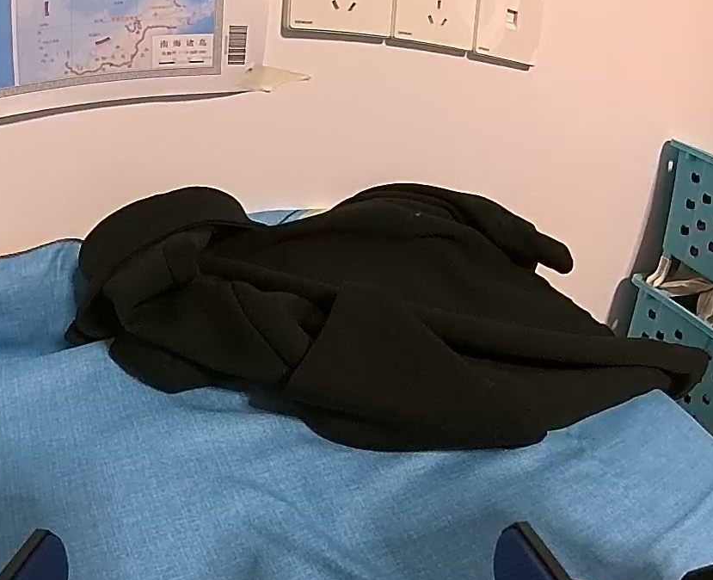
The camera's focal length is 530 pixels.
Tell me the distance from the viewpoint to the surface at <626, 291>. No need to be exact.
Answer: 75 cm
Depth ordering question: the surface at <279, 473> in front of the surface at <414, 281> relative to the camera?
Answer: yes
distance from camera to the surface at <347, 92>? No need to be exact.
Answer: 40 cm
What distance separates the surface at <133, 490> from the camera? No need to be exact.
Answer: 21 cm
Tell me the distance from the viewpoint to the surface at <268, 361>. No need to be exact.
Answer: 27 cm
